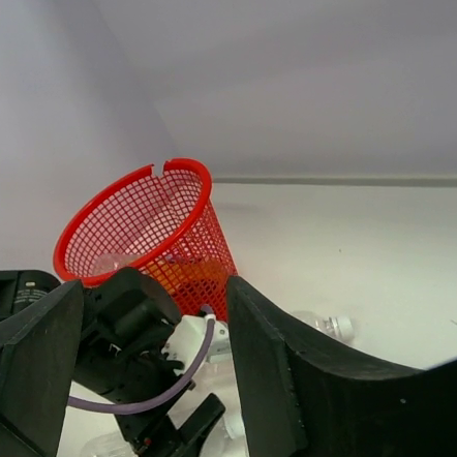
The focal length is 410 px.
the bottle at (337, 327) distance (gripper tips) - 41.2 cm.
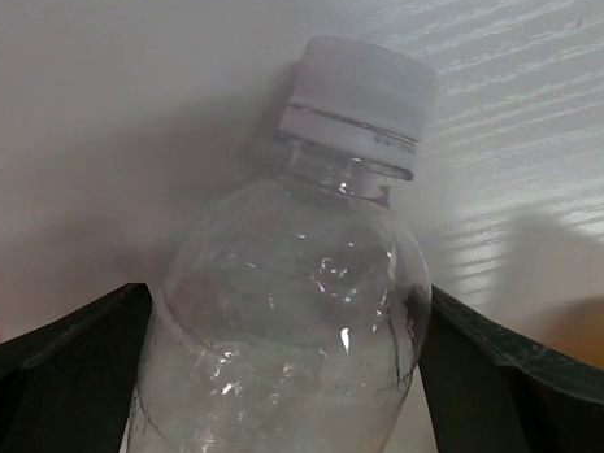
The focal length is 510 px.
the bottle at (289, 325) distance (gripper tips) - 2.4 cm.
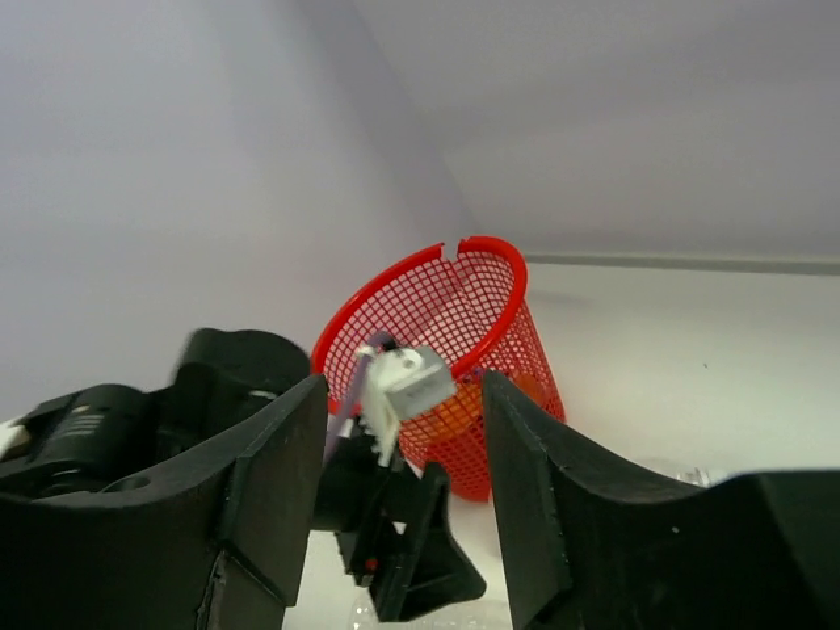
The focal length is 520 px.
the bottle at (486, 610) distance (gripper tips) - 42.5 cm.
